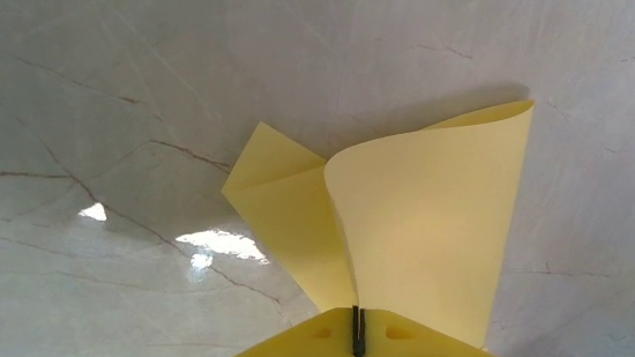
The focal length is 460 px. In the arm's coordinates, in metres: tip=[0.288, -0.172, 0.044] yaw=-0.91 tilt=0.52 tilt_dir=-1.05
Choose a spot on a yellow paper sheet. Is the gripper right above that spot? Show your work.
Yellow paper sheet: at (420, 231)
Where the gripper would land: (306, 258)
Error right in the picture ~ 0.035 m
Error up in the picture ~ -0.004 m
Picture right, in the arm's axes = (cos(yaw), sin(yaw)) = (cos(-0.91), sin(-0.91)) = (0.614, -0.790)
Picture up, in the arm's axes = (-sin(yaw), cos(yaw)) = (0.790, 0.614)
Move = error right * picture right + error up * picture up = 0.035 * (0.614, -0.790) + (-0.004) * (0.790, 0.614) = (0.018, -0.030) m
Target = tip + move = (0.288, -0.172) + (0.018, -0.030) = (0.306, -0.202) m
Length of the move = sqrt(0.018**2 + (-0.030)**2) = 0.035 m
Lined up (within 0.02 m)? 0.035 >= 0.02, so no
